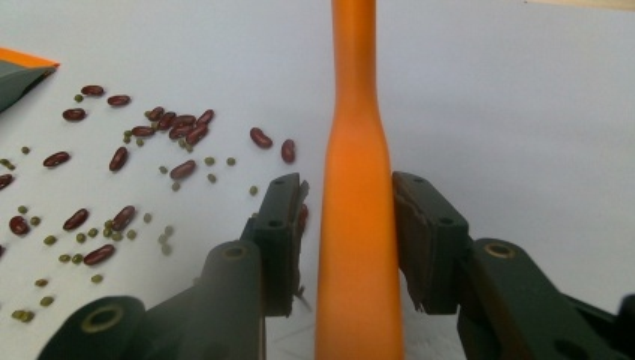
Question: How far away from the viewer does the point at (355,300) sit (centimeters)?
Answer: 7.2 centimeters

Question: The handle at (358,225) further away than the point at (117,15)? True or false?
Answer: False

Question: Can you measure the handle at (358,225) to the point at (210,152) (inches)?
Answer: 5.8 inches

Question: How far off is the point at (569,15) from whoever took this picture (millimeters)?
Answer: 219 millimeters

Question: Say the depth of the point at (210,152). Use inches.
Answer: 7.9 inches

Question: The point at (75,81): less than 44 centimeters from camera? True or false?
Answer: True

